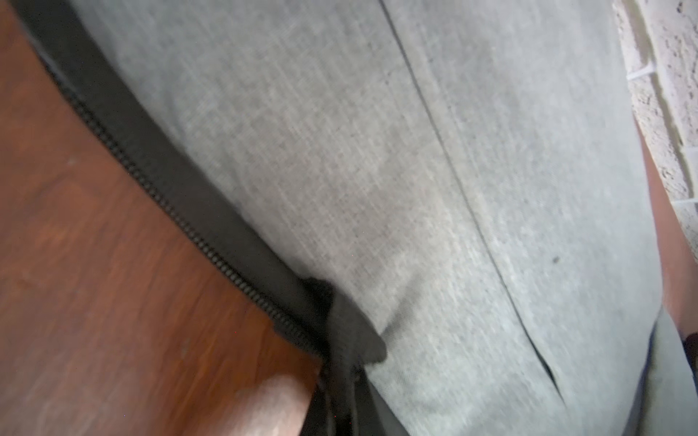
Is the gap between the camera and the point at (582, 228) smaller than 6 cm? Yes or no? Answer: no
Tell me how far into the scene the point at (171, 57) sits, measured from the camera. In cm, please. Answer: I'd estimate 7 cm.
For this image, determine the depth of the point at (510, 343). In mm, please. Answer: Estimated at 116 mm.
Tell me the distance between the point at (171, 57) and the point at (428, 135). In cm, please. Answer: Around 8 cm.
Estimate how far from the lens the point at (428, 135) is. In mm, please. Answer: Approximately 92 mm.
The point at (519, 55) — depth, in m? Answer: Looks like 0.11 m.
